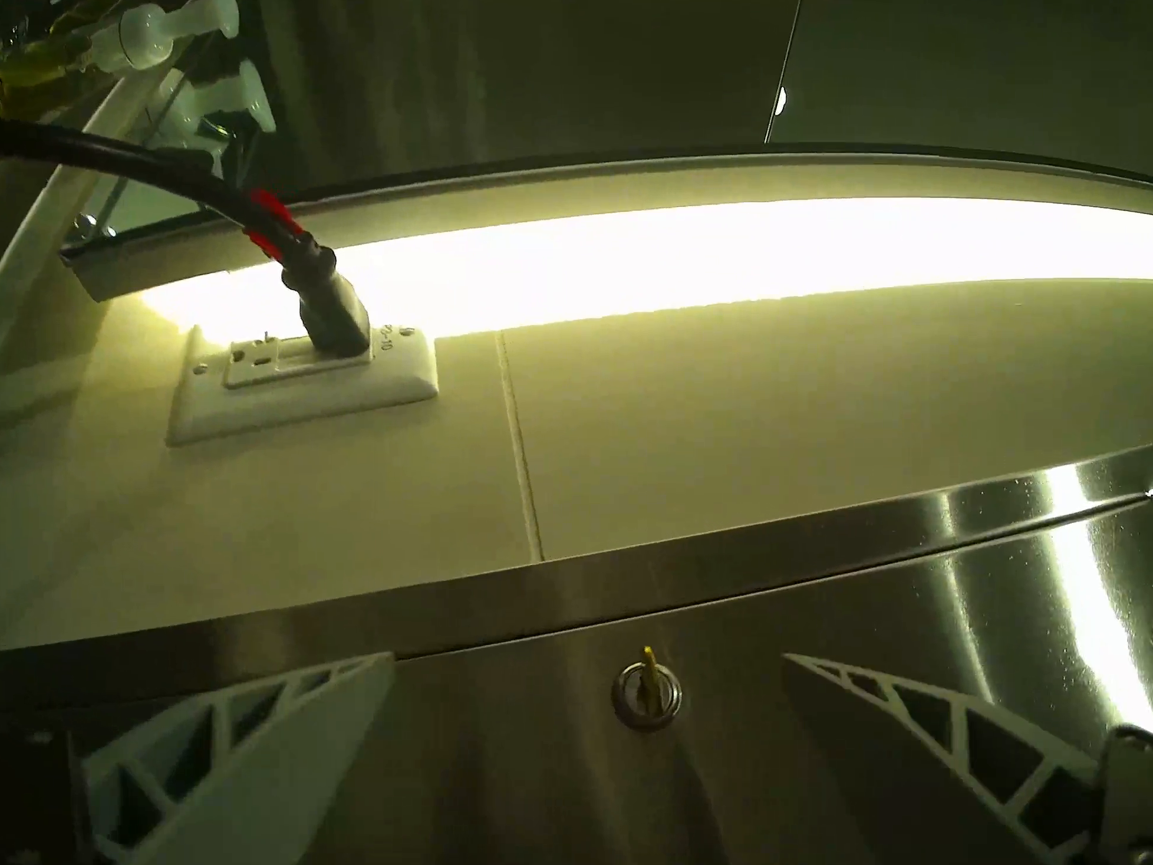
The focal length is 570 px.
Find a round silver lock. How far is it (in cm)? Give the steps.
Location: (644, 694)
Edge pixels: (622, 669), (670, 722)
Span in pixels = √((670 - 622)² + (722 - 669)²) = 72 px
Physical span ≈ 2.2 cm
Distance = focal length × physical span / span in pixels = 570 × 2.2 / 72 = 17.4 cm
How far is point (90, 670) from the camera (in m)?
0.18
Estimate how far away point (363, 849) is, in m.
0.16
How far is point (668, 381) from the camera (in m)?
0.25
